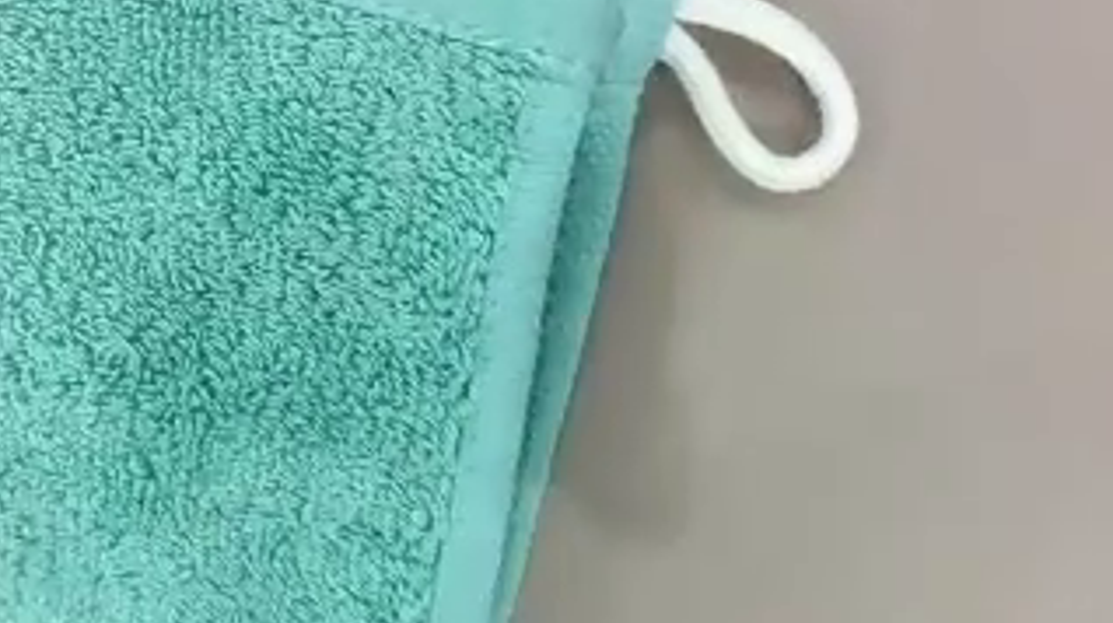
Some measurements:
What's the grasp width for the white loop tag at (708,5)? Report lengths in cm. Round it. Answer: 2cm
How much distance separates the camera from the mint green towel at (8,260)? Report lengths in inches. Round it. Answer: That's 6in.
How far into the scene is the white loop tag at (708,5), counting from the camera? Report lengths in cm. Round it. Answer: About 15cm from the camera.
